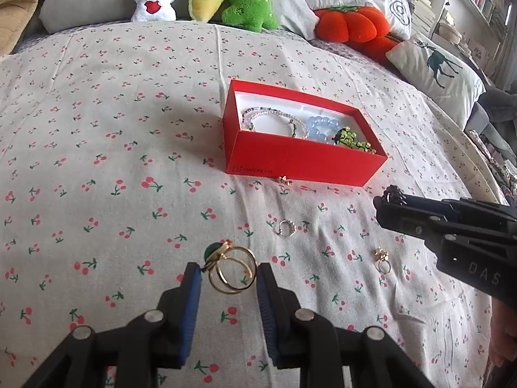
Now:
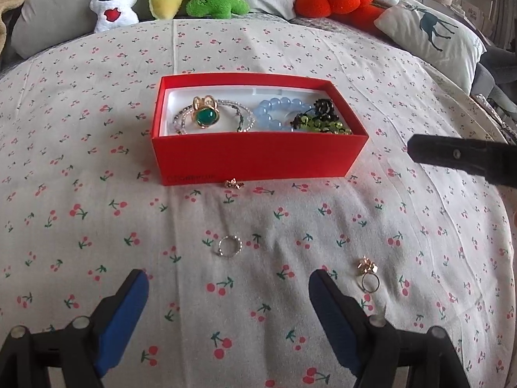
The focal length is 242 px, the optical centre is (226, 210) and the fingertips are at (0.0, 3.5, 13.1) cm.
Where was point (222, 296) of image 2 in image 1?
[283, 266]
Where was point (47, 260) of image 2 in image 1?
[115, 227]
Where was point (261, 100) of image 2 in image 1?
[309, 116]
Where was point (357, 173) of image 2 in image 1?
[372, 185]
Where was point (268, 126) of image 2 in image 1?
[316, 138]
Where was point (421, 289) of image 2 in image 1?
[418, 277]
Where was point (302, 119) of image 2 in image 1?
[342, 137]
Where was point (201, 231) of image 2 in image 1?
[264, 214]
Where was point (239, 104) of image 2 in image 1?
[294, 116]
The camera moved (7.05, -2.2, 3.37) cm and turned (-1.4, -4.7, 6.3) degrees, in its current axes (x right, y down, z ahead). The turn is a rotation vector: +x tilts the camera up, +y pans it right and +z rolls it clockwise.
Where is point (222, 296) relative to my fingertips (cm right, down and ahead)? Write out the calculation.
Match in image 1: (283, 266)
Lens distortion: small
Corrected for the turn = (283, 266) rotated by (1.4, 4.7, -6.3) degrees = (310, 253)
Shift in x = 310 - 222 = 88 px
Pixels from centre = 310 - 226 = 84 px
Depth = (focal length · move right - pixels from centre · move ahead) / shift = (242 · 7.05 - 84 · 3.37) / 88 = (1706.1 - 283.08) / 88 = 1423.02 / 88 = 16.2 cm
Right of the camera ≈ -0.3 cm
Down from the camera ≈ 6.0 cm
Offset = (right, down, depth) - fingertips = (-0.3, 6.0, 16.2) - (0.0, 3.5, 13.1) = (-0.3, 2.5, 3.1) cm
Between the fingers? no
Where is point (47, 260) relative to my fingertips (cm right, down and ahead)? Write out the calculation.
Match in image 1: (115, 227)
Lens distortion: too large to triangulate
Depth ≈ 15.0 cm
Right of the camera ≈ -14.2 cm
Down from the camera ≈ 4.0 cm
Offset = (right, down, depth) - fingertips = (-14.2, 4.0, 15.0) - (0.0, 3.5, 13.1) = (-14.2, 0.5, 1.9) cm
Between the fingers? no
